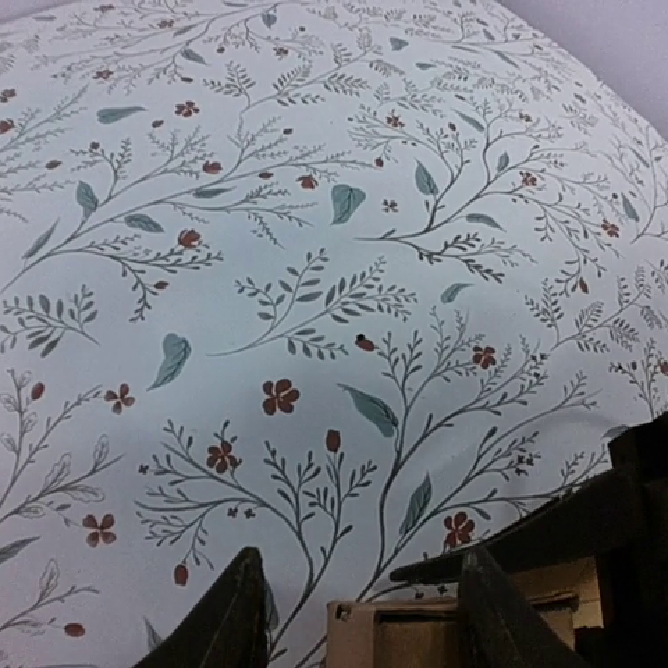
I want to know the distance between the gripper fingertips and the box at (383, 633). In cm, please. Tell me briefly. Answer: Distance from the claw tips to the box at (383, 633) is estimated at 1.6 cm.
